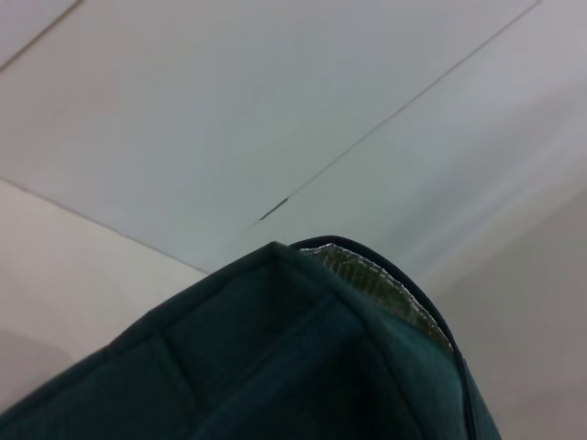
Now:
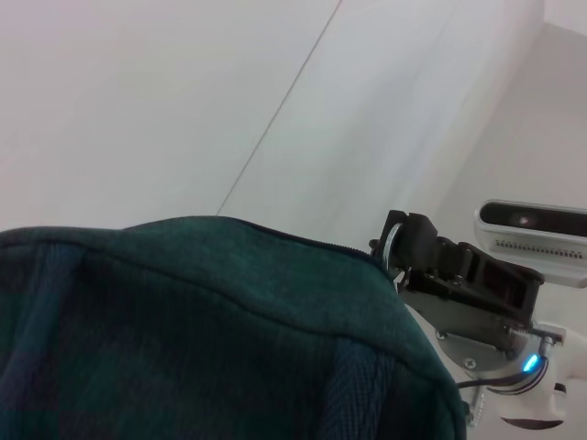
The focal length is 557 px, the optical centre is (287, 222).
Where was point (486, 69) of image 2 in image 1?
out of view
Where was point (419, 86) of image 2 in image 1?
[569, 113]
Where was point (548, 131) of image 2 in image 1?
out of view
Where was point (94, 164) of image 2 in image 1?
[244, 77]
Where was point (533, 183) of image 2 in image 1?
out of view
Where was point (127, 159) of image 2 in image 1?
[274, 84]
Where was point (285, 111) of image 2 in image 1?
[437, 90]
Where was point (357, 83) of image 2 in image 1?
[516, 88]
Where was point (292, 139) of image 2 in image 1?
[428, 121]
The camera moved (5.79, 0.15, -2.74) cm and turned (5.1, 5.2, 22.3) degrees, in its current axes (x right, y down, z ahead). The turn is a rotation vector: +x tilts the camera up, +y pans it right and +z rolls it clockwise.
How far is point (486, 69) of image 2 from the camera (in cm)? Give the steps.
Same point in image 1: out of view, so can't triangulate
Depth ≈ 137.9 cm
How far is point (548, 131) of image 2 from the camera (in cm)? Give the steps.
Same point in image 1: out of view, so can't triangulate
Depth ≈ 175.1 cm
